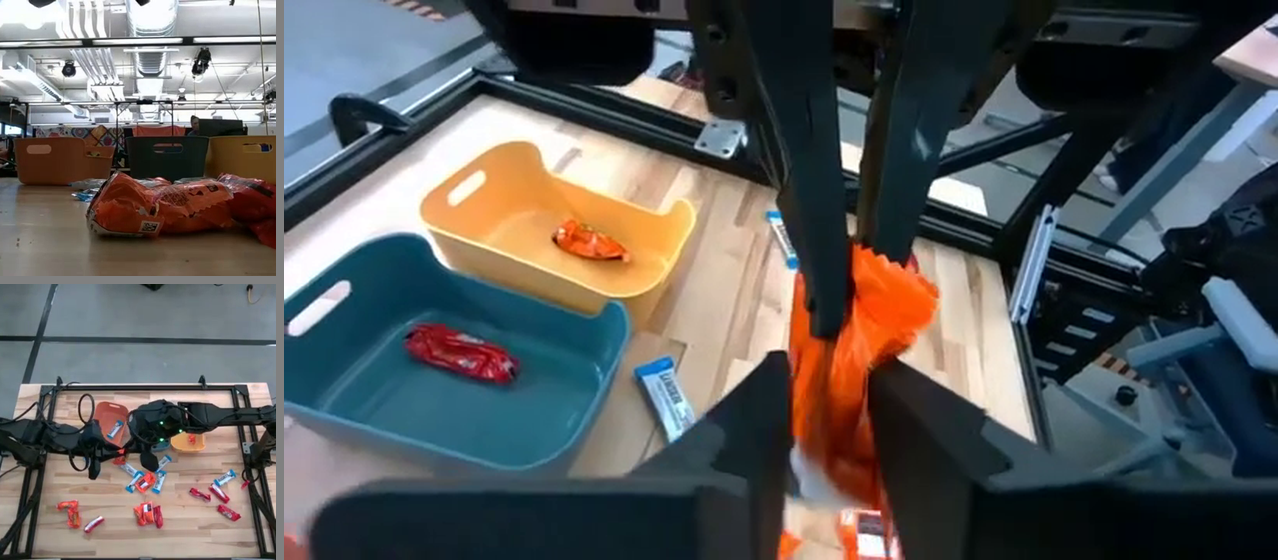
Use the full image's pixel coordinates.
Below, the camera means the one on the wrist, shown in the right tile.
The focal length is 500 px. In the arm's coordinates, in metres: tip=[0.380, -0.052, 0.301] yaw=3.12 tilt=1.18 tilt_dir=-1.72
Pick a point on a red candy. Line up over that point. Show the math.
Red candy: pixel (459, 353)
Going straight down, the gripper lands at: (832, 372)
Gap right in the image ≈ -0.189 m
Gap up in the image ≈ 0.176 m
Image right, in the arm's axes = (cos(yaw), sin(yaw)) = (cos(3.12), sin(3.12)) = (-1.000, 0.022)
Image up, in the arm's axes = (-sin(yaw), cos(yaw)) = (-0.022, -1.000)
Move = gap right × image right + gap up × image up = -0.189 × (-1.000, 0.022) + 0.176 × (-0.022, -1.000) = (0.185, -0.180) m
Goal = tip + move = (0.380, -0.052) + (0.185, -0.180) = (0.565, -0.232) m
Distance to move = √(0.185² + (-0.180)²) = 0.258 m
Lined up already (within 0.02 m)? 0.258 ≥ 0.02, so no
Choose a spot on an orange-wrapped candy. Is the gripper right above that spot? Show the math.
Orange-wrapped candy: pixel (873, 330)
Going straight down, the gripper lands at: (832, 372)
Gap right in the image ≈ 0.003 m
Gap up in the image ≈ -0.001 m
Image right, in the arm's axes = (cos(yaw), sin(yaw)) = (cos(3.12), sin(3.12)) = (-1.000, 0.022)
Image up, in the arm's axes = (-sin(yaw), cos(yaw)) = (-0.022, -1.000)
Move = gap right × image right + gap up × image up = 0.003 × (-1.000, 0.022) + (-0.001) × (-0.022, -1.000) = (-0.003, 0.001) m
Goal = tip + move = (0.380, -0.052) + (-0.003, 0.001) = (0.377, -0.051) m
Distance to move = √((-0.003)² + 0.001²) = 0.003 m
Lined up (within 0.02 m)? 0.003 < 0.02, so yes
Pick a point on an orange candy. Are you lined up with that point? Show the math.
Orange candy: pixel (590, 240)
Going straight down, the gripper lands at: (832, 372)
Gap right in the image ≈ -0.131 m
Gap up in the image ≈ 0.320 m
Image right, in the arm's axes = (cos(yaw), sin(yaw)) = (cos(3.12), sin(3.12)) = (-1.000, 0.022)
Image up, in the arm's axes = (-sin(yaw), cos(yaw)) = (-0.022, -1.000)
Move = gap right × image right + gap up × image up = -0.131 × (-1.000, 0.022) + 0.320 × (-0.022, -1.000) = (0.124, -0.323) m
Goal = tip + move = (0.380, -0.052) + (0.124, -0.323) = (0.504, -0.375) m
Distance to move = √(0.124² + (-0.323)²) = 0.346 m
Lined up (within 0.02 m)? 0.346 ≥ 0.02, so no
